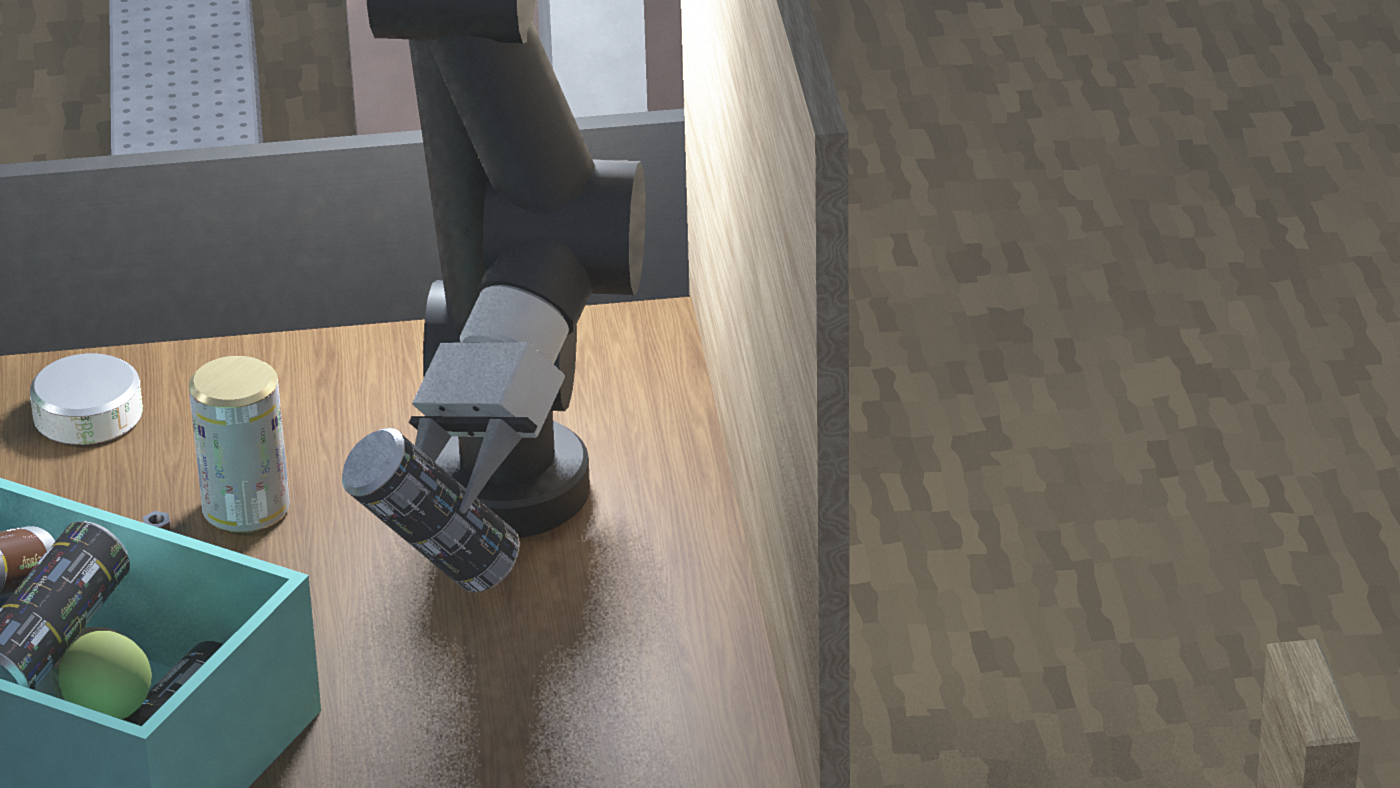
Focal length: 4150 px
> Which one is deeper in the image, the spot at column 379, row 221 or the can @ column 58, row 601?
spot at column 379, row 221
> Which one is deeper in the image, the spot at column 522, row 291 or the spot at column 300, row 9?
spot at column 300, row 9
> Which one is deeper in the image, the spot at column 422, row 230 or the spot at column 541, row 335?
spot at column 422, row 230
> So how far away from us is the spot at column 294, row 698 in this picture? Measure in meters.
2.90
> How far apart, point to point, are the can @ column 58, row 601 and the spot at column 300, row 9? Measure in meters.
2.96
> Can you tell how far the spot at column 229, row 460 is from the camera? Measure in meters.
3.08
